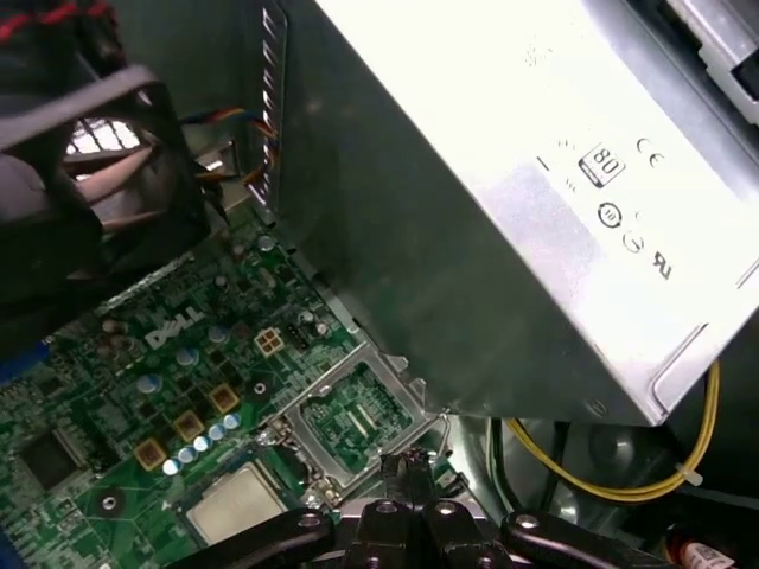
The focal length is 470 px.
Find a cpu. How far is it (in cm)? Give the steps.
Pixel: (238, 509)
Opposite edges: (194, 524), (271, 483)
Apparent span = √((271 − 194)² + (524 − 483)²) = 87 px
Actual span ≈ 3.5 cm
Depth = focal length × actual span / apparent span = 470 × 3.5 / 87 = 18.9 cm
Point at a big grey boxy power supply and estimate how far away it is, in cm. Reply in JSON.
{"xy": [510, 236], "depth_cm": 10.3}
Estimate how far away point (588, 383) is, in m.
0.110
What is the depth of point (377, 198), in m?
0.141
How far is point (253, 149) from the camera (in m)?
0.202
